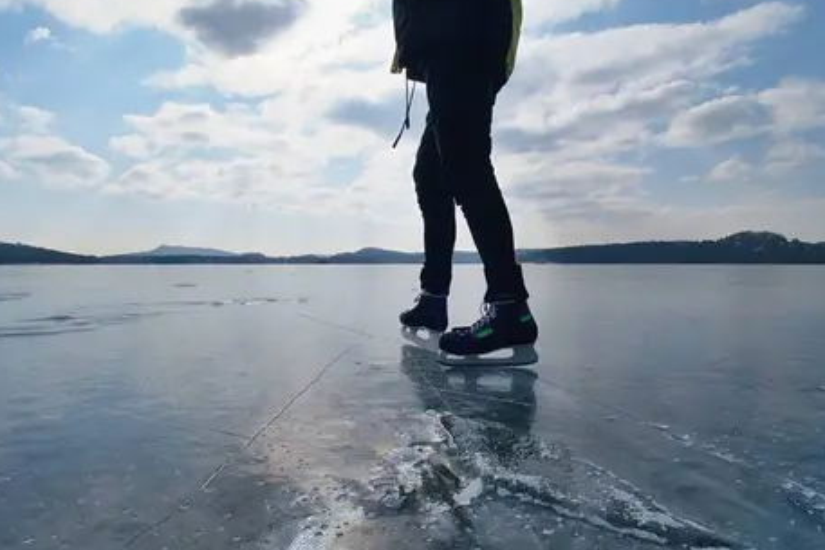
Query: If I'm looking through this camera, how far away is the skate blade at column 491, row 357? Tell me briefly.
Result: It's about 202 cm away.
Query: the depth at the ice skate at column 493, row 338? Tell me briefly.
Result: Depth: 199 cm.
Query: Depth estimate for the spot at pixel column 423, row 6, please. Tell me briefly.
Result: The camera is 188 cm from the spot at pixel column 423, row 6.
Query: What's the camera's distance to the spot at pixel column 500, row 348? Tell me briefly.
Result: Close to 202 cm.
